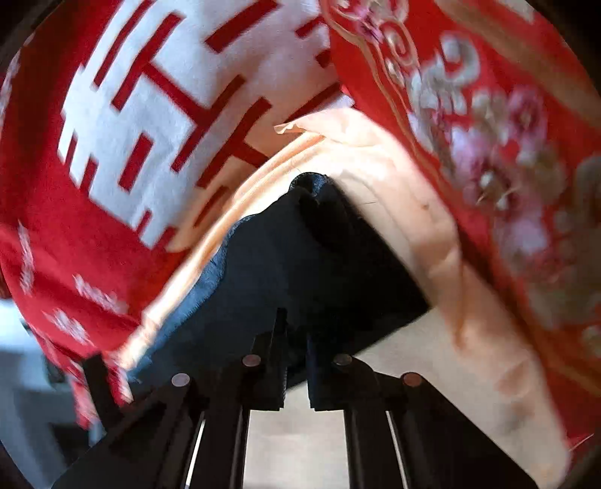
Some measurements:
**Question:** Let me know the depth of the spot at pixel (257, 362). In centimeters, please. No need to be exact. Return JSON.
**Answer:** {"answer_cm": 8}

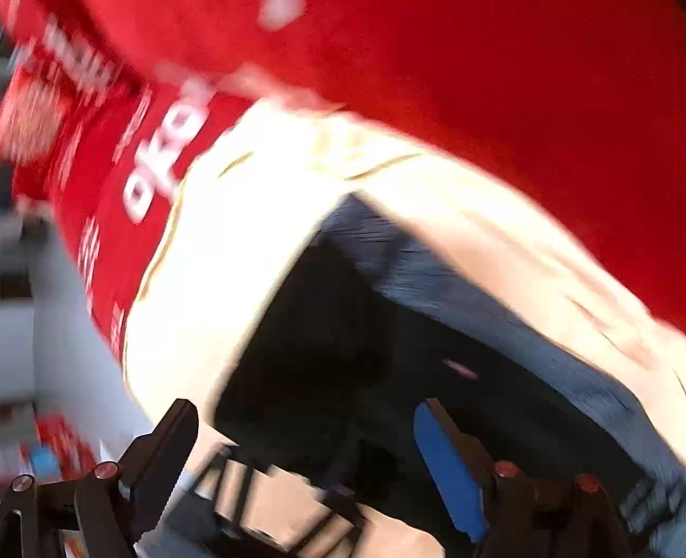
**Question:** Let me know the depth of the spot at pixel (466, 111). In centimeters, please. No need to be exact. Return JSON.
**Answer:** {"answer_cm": 16}

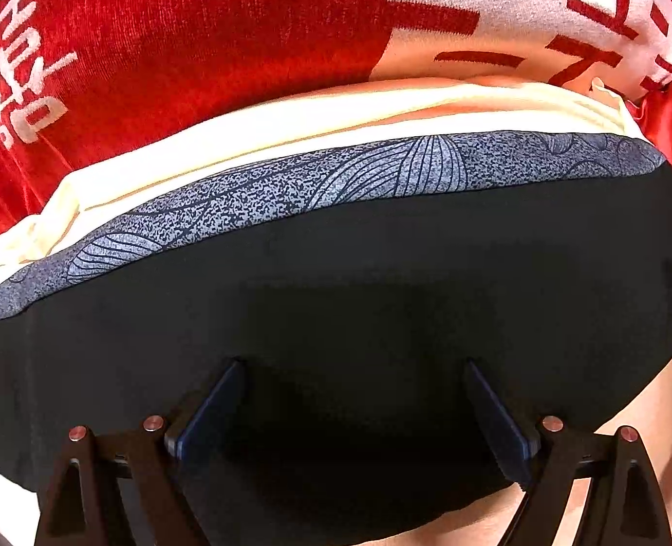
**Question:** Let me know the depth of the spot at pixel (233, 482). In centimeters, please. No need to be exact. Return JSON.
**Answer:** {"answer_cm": 12}

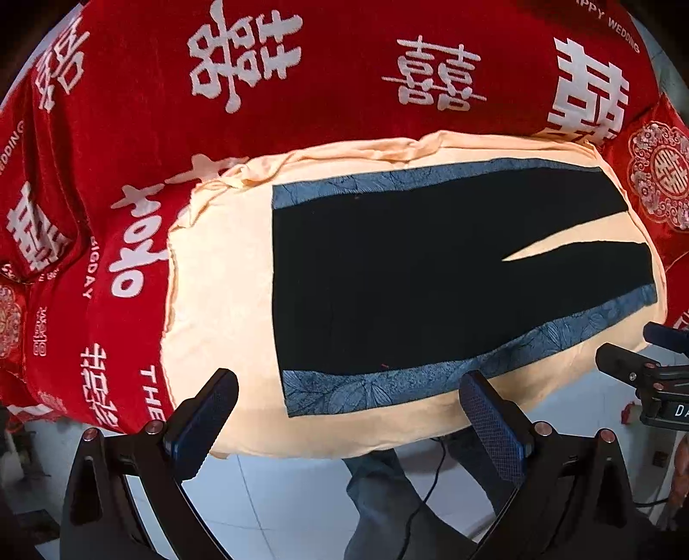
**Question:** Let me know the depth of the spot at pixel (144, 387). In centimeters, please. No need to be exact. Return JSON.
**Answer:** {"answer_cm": 36}

